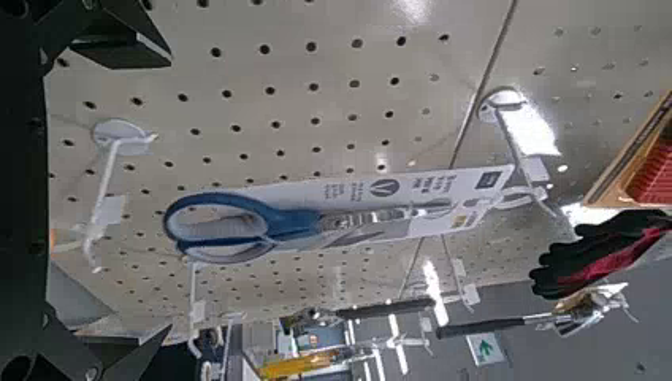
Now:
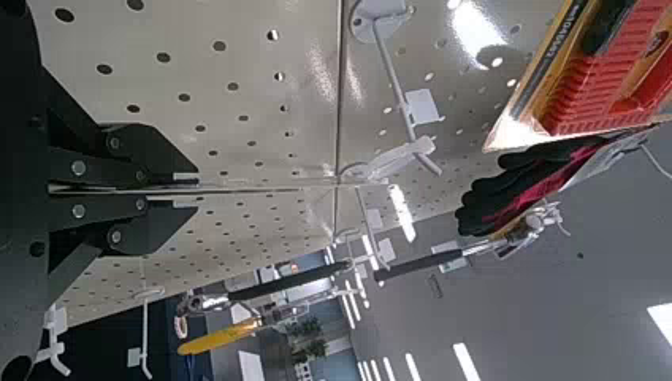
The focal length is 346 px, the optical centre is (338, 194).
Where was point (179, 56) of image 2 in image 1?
[361, 118]
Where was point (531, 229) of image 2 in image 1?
[597, 307]
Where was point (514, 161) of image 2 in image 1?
[590, 230]
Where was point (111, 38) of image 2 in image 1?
[328, 103]
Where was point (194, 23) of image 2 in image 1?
[380, 98]
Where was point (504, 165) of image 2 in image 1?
[581, 233]
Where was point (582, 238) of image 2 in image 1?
[642, 346]
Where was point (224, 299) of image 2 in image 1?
[330, 316]
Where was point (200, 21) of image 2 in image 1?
[385, 97]
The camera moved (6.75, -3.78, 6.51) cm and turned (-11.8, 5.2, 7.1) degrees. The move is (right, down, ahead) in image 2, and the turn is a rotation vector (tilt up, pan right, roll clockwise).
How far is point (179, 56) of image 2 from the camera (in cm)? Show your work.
Match in image 1: (361, 118)
Lens distortion: small
Corrected for the turn = (361, 118) rotated by (11.8, -5.2, -7.1) degrees = (315, 38)
Shift in x = 315 − 179 = 136 px
Pixels from centre = 315 − 338 = -23 px
Depth = (focal length × move right − pixels from centre × move ahead) / shift = (346 × 6.75 − (-23) × 6.51) / 136 = (2335.5 − (-149.73)) / 136 = 2485.23 / 136 = 18.3 cm
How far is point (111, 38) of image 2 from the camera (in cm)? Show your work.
Match in image 1: (328, 103)
Lens distortion: small
Corrected for the turn = (328, 103) rotated by (11.8, -5.2, -7.1) degrees = (277, 24)
Shift in x = 277 − 111 = 166 px
Pixels from centre = 277 − 338 = -61 px
Depth = (focal length × move right − pixels from centre × move ahead) / shift = (346 × 6.75 − (-61) × 6.51) / 166 = (2335.5 − (-397.11)) / 166 = 2732.61 / 166 = 16.5 cm
